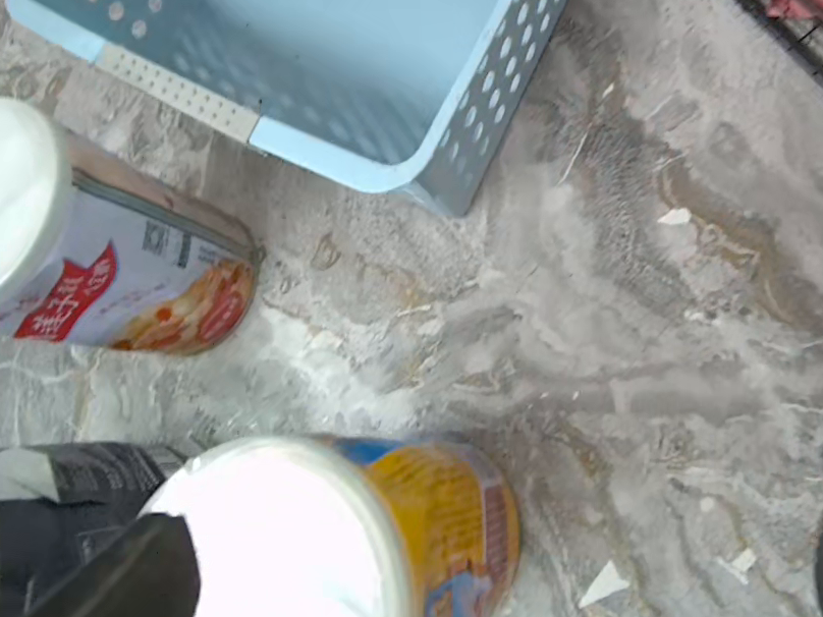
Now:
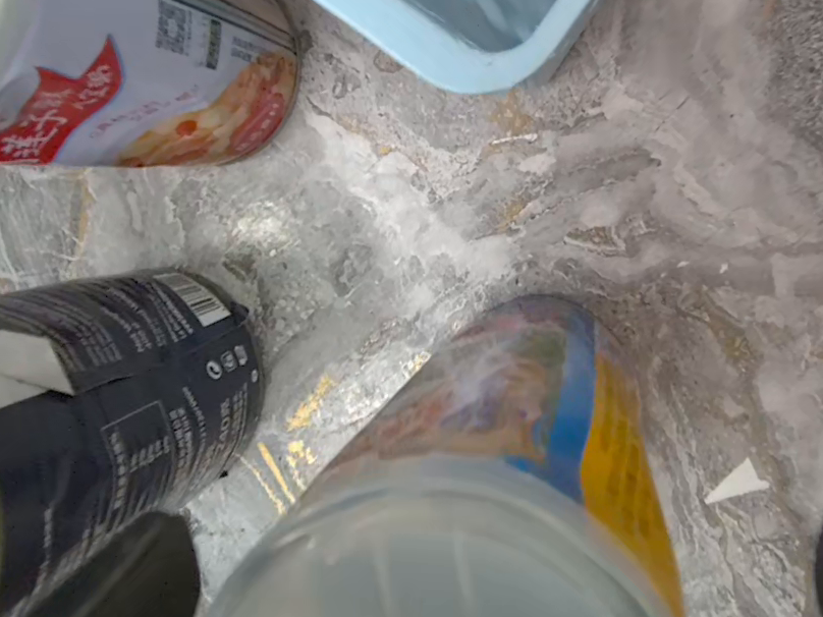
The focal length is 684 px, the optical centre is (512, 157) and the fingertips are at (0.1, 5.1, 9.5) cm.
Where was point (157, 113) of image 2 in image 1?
[142, 301]
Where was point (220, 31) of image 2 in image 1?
[190, 241]
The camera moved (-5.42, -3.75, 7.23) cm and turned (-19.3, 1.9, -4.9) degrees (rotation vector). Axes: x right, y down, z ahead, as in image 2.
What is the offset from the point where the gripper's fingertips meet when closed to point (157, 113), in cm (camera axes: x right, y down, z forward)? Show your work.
Match in image 1: (142, 301)
Lens distortion: small, but non-square pixels can throw off triangulation
Depth ≈ 17.5 cm
Right of the camera = (x - centre x) · depth / focal length = (157 - 512) · 17.5 / 684 = -9.1 cm
Down from the camera = (y - centre y) · depth / focal length = (113 - 157) · 17.5 / 684 = -1.1 cm
Offset = (right, down, depth) - fingertips = (-9.1, -1.1, 17.5) - (0.1, 5.1, 9.5) = (-9.2, -6.2, 8.0) cm
Would the fingertips close on that exact spot? no
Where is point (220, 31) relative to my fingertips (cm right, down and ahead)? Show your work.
Match in image 1: (190, 241)
Lens distortion: small
With the camera's turn undone = (190, 241) rotated by (19.3, -1.9, 4.9) degrees = (158, -23)
Shift in x = 158 - 220 = -62 px
Pixels from centre = 158 - 512 = -354 px
Depth = (focal length · move right - pixels from centre · move ahead) / shift = (684 · (-5.42) - (-354) · 7.23) / (-62) = (-3707.28 - (-2559.42)) / (-62) = -1147.86 / (-62) = 18.5 cm
Right of the camera ≈ -7.9 cm
Down from the camera ≈ -3.2 cm
Offset = (right, down, depth) - fingertips = (-7.9, -3.2, 18.5) - (0.1, 5.1, 9.5) = (-8.0, -8.3, 9.0) cm
Would the fingertips close on that exact spot? no
